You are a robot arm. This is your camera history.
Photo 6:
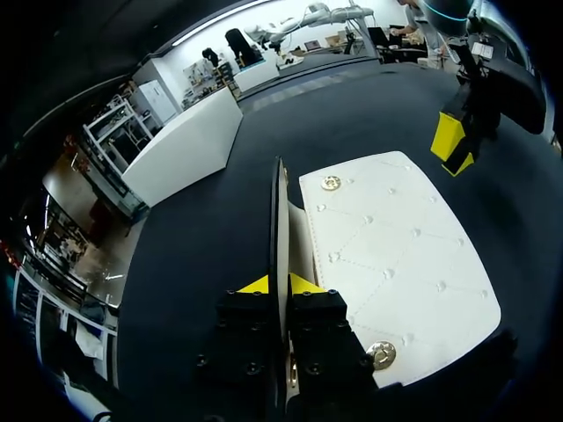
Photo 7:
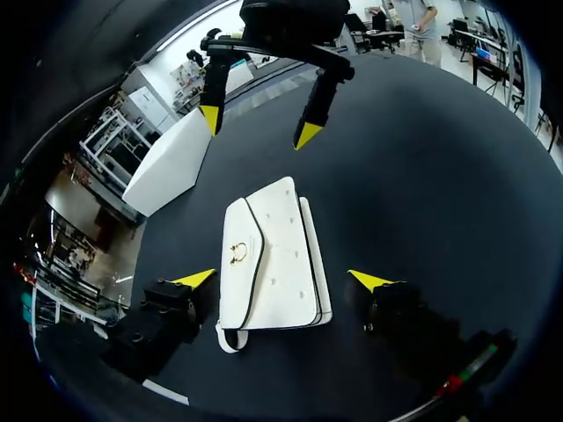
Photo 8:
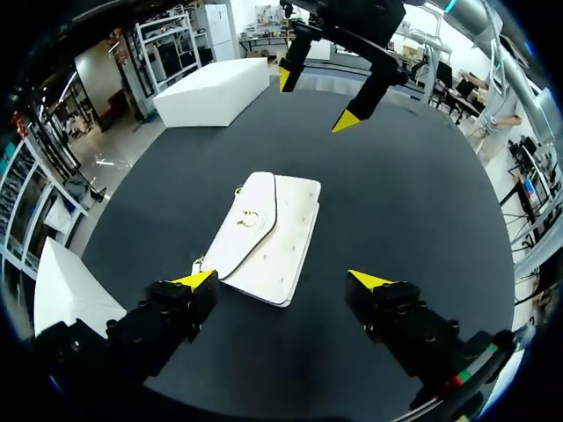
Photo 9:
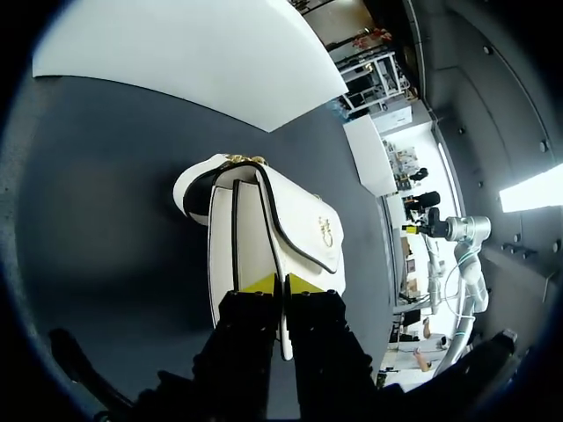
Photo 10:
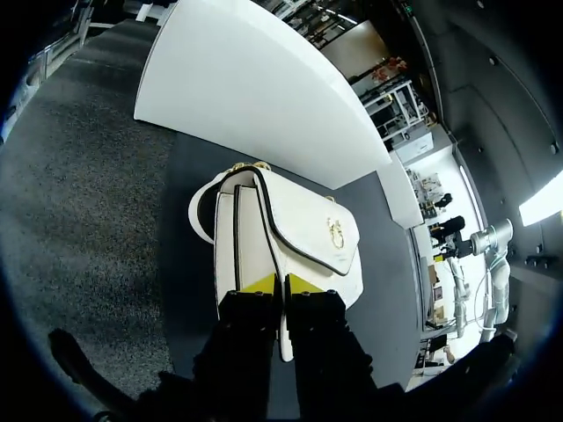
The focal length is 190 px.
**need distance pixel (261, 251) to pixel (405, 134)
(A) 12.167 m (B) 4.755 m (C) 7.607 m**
B

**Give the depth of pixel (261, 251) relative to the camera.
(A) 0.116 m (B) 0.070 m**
A

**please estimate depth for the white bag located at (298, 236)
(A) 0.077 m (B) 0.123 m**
B

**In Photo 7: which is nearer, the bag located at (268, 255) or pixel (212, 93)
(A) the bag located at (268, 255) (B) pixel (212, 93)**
B

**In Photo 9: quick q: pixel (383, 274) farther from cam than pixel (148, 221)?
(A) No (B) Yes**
B

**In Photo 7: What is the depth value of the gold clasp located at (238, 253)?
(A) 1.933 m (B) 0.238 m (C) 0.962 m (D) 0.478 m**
B

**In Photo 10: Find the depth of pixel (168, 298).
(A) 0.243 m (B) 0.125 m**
B

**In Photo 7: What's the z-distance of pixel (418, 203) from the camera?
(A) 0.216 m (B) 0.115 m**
A

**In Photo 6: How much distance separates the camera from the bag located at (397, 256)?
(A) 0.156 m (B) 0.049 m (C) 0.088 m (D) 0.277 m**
A

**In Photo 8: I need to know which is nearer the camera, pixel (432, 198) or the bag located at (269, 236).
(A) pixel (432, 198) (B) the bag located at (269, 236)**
B

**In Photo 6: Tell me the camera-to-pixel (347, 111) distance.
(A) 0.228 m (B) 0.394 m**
B

